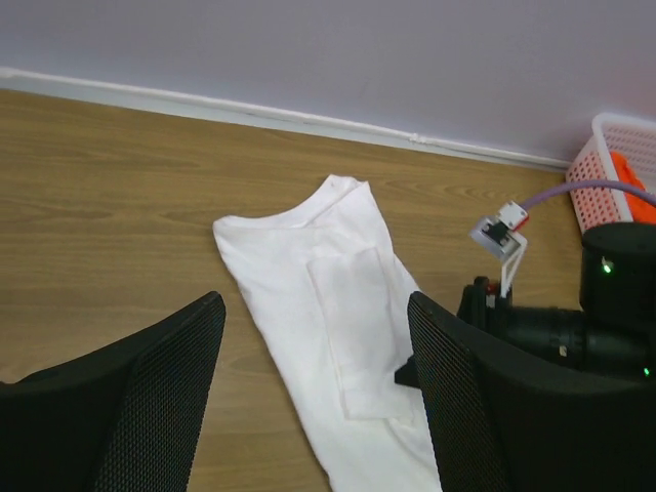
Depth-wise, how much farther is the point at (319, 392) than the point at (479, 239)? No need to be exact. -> 59 millimeters
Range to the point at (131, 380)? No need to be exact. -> 82 millimeters
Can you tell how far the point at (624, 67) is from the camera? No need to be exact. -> 507 millimeters
